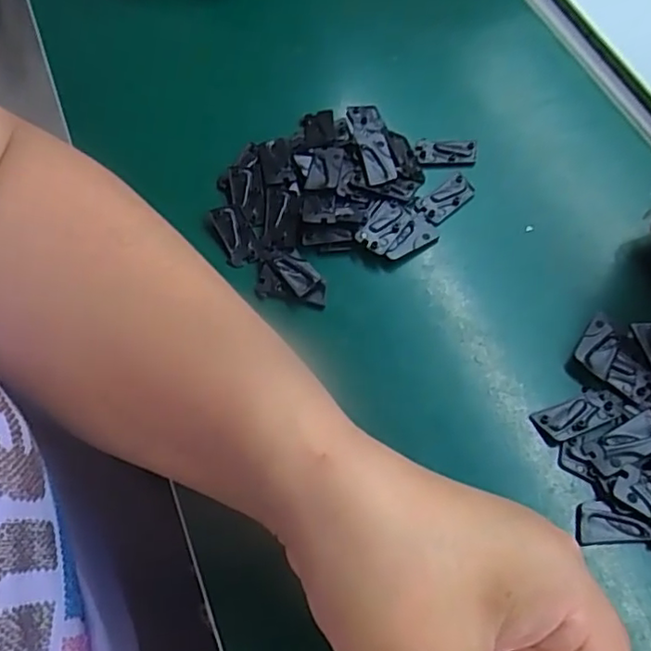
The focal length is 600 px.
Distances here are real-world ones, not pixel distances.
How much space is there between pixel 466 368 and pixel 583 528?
0.266ft

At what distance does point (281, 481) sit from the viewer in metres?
0.183

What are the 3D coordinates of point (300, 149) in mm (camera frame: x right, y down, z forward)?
(-13, -95, 325)

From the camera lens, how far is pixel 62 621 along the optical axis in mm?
207

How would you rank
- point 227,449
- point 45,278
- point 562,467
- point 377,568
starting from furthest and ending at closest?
1. point 562,467
2. point 45,278
3. point 227,449
4. point 377,568

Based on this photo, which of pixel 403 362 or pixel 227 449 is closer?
pixel 227 449

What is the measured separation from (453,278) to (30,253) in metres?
0.188

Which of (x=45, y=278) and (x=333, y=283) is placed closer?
(x=45, y=278)

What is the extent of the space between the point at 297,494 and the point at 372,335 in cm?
12.1

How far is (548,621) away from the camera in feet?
0.572

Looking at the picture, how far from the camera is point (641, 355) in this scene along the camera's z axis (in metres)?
0.275

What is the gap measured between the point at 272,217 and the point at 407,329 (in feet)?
0.299

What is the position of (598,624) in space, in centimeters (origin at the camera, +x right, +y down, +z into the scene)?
(8.0, 8.7, 17.6)

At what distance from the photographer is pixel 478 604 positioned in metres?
0.167

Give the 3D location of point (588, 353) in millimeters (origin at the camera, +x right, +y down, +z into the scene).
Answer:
(118, 13, 272)

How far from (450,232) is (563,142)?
0.090 m

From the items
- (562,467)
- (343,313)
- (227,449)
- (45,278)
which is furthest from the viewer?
(343,313)

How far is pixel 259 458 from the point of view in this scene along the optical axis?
18.8 cm

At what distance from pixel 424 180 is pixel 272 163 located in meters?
0.082

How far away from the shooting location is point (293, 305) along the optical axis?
29.2 cm

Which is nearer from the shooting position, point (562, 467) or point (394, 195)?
point (562, 467)

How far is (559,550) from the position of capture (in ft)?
0.591

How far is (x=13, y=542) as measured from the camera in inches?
7.26
